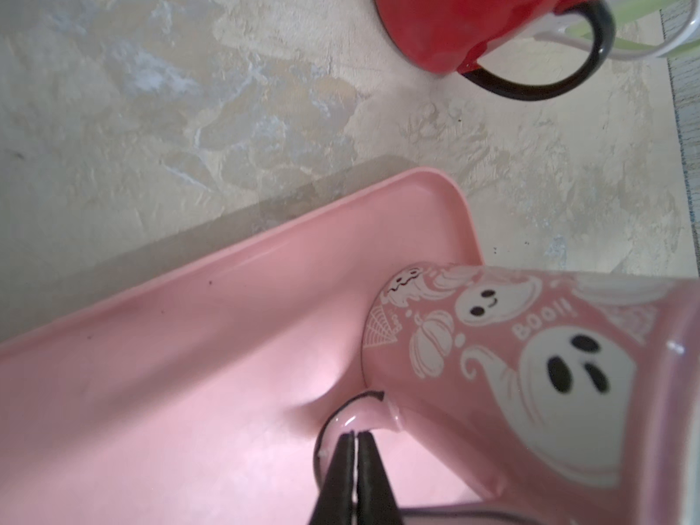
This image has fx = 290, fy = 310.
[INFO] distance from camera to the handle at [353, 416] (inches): 5.8
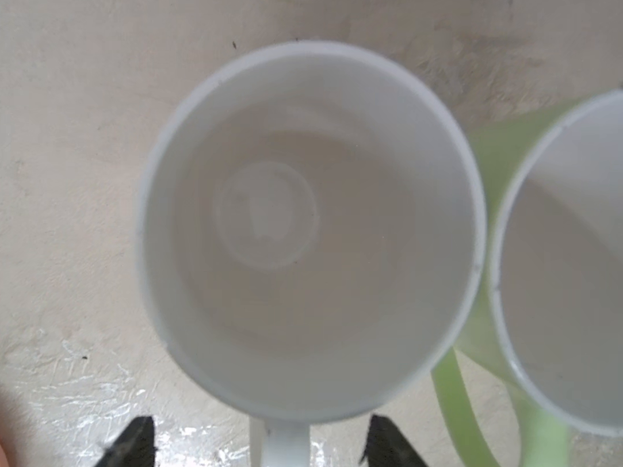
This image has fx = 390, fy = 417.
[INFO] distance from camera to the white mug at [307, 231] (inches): 7.4
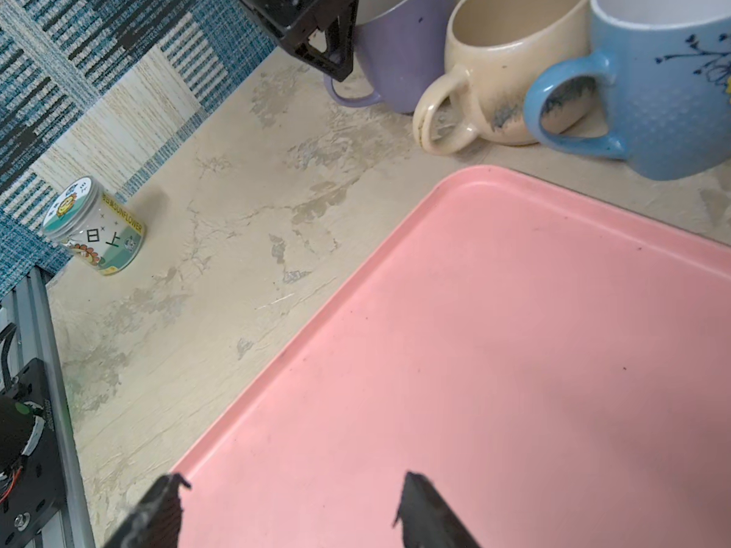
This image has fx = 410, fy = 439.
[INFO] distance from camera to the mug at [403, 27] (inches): 12.3
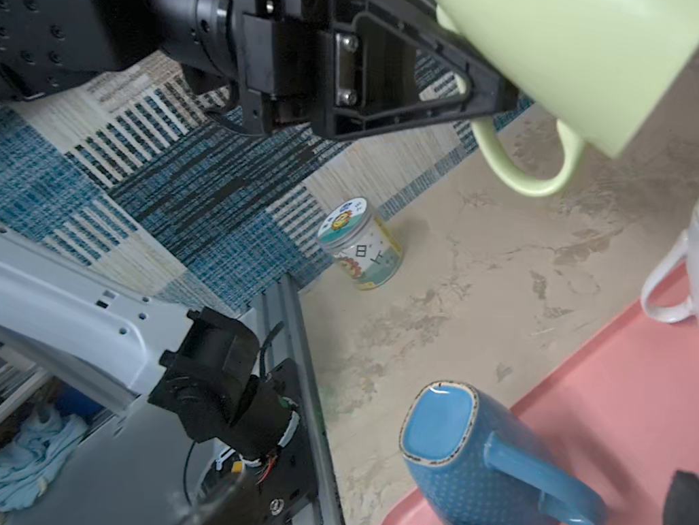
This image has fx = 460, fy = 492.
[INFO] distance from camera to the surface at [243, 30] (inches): 7.7
